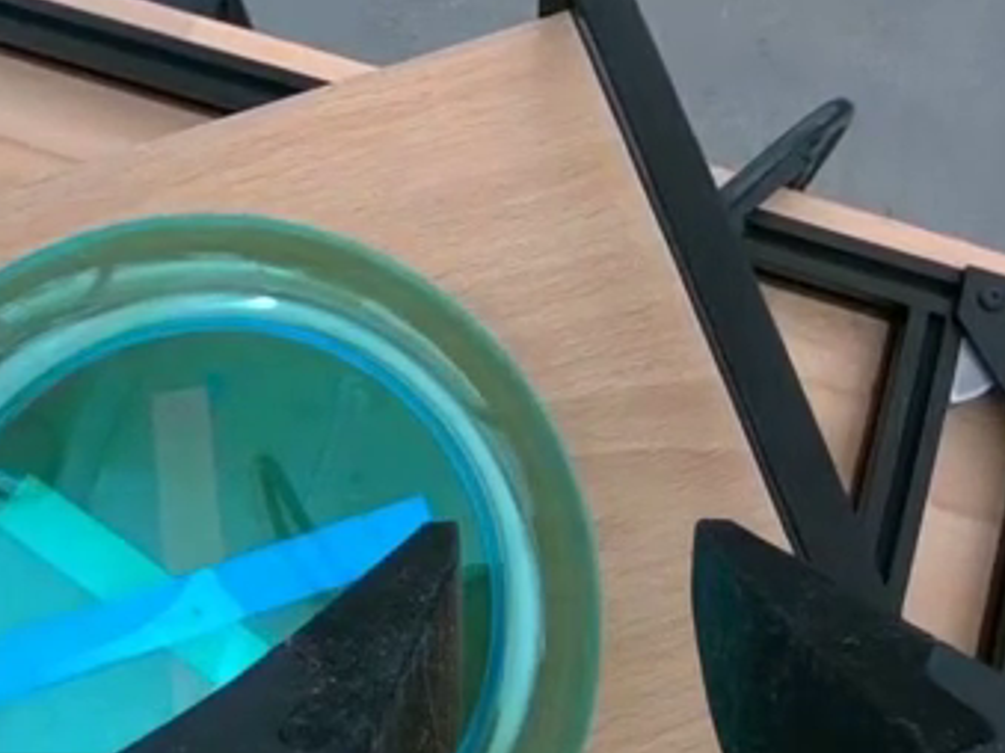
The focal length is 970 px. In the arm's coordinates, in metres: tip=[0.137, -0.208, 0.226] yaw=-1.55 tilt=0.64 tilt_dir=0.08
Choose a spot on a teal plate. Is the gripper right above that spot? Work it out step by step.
Teal plate: pixel (164, 588)
Where the gripper would land: (575, 606)
Offset right in the image ≈ -0.082 m
Offset up in the image ≈ 0.004 m
Image right, in the arm's axes = (cos(yaw), sin(yaw)) = (cos(-1.55), sin(-1.55)) = (0.021, -1.000)
Image up, in the arm's axes = (-sin(yaw), cos(yaw)) = (1.000, 0.021)
Move = offset right × image right + offset up × image up = -0.082 × (0.021, -1.000) + 0.004 × (1.000, 0.021) = (0.002, 0.082) m
Target = tip + move = (0.137, -0.208) + (0.002, 0.082) = (0.139, -0.126) m
Distance to move = √(0.002² + 0.082²) = 0.082 m
Lined up (within 0.02 m)? 0.082 ≥ 0.02, so no
